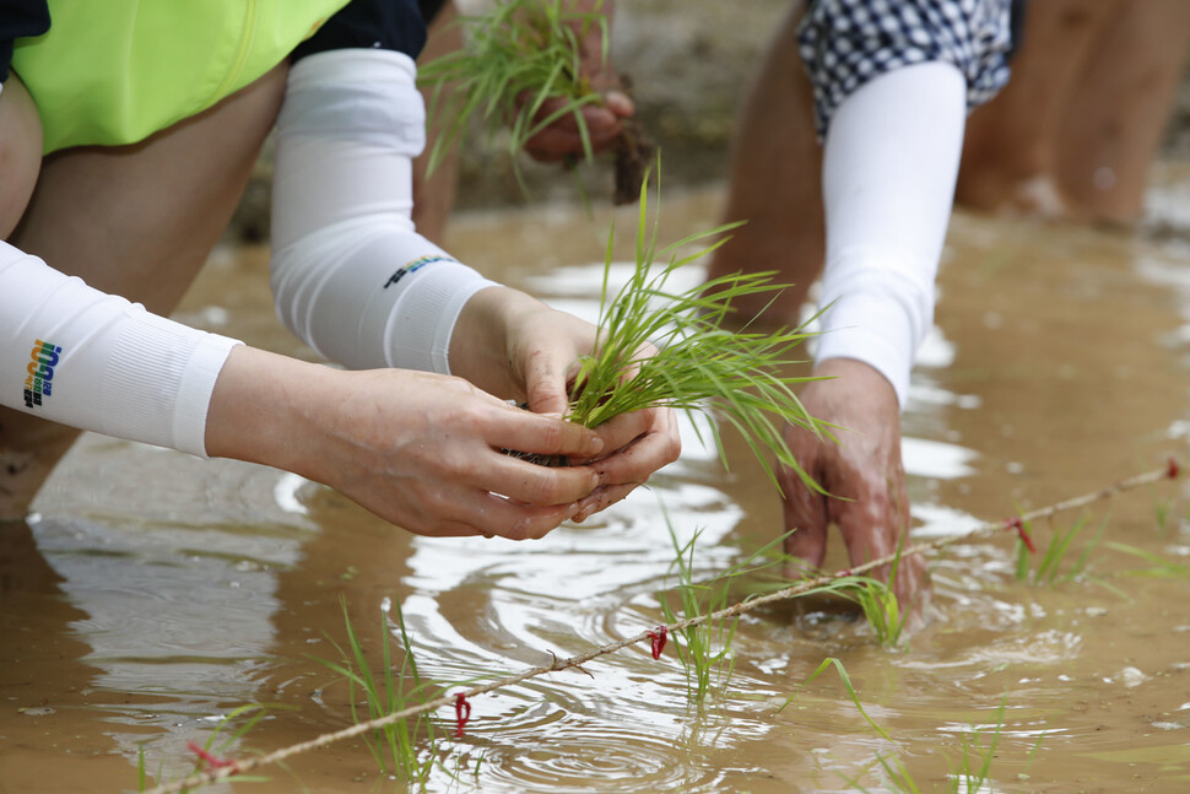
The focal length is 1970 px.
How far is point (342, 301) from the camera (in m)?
1.125
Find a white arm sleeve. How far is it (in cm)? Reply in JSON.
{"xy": [888, 214], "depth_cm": 123.6}
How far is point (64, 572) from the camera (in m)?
1.132
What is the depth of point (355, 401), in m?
0.921
